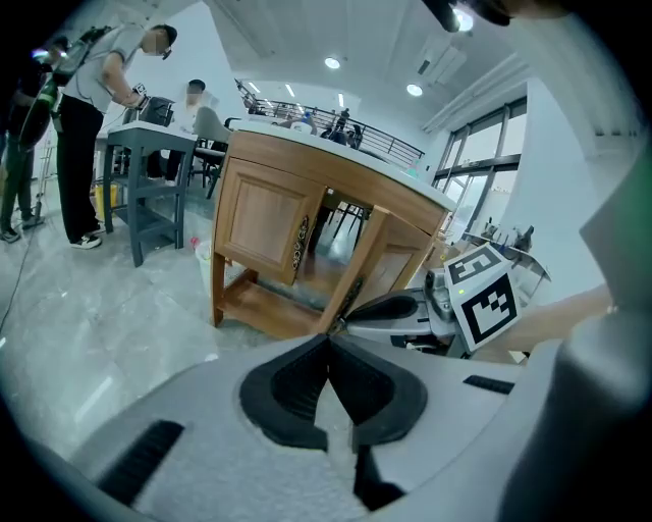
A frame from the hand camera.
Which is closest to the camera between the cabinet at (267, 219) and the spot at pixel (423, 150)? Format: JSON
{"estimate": "cabinet at (267, 219)"}
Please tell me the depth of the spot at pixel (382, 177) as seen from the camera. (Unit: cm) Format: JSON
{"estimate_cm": 30.6}
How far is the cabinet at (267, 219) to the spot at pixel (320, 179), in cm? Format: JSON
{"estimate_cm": 16.6}
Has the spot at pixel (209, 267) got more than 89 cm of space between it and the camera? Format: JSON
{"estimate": false}
